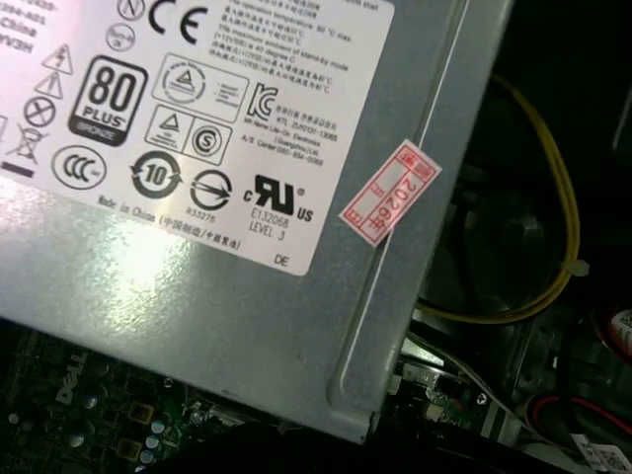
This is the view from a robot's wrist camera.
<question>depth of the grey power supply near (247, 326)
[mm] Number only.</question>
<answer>55</answer>
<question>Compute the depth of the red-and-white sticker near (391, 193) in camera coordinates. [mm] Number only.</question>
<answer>56</answer>
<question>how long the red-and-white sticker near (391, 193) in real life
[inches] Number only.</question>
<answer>0.6</answer>
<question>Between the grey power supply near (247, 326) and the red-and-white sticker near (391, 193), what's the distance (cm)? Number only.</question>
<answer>2.8</answer>
